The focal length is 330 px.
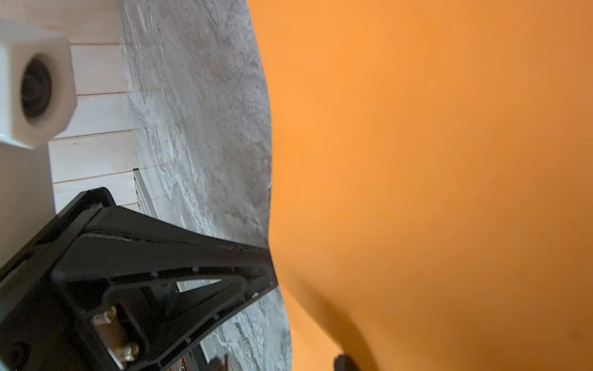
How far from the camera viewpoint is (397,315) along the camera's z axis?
7.9cm

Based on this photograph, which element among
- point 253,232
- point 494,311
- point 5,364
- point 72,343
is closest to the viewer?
point 494,311

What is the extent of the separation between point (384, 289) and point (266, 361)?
0.124m

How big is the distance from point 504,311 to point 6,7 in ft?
1.903

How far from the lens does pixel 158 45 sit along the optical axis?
0.781 ft

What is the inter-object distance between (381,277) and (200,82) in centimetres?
13.9

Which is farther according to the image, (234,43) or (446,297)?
(234,43)

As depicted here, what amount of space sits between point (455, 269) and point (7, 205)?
0.137 meters

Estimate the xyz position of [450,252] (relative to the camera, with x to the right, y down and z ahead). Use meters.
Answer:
(0.030, 0.012, 0.065)

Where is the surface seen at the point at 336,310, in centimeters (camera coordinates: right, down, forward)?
(1.2, 3.6, 10.1)

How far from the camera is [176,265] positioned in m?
0.114

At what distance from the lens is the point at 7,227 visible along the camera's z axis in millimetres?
108

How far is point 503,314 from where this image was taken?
0.190ft

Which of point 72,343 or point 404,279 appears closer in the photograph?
point 404,279

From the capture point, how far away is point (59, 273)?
10.2 cm

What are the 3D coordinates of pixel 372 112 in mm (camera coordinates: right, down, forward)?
(16, -14, 70)

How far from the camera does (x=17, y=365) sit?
0.300 ft

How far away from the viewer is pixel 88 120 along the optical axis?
1.680 ft

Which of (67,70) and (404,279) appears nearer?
(404,279)

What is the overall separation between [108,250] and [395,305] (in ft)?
0.316

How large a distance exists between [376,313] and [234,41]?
0.106m

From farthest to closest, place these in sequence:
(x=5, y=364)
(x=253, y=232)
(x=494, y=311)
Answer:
1. (x=253, y=232)
2. (x=5, y=364)
3. (x=494, y=311)

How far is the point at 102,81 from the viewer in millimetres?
497
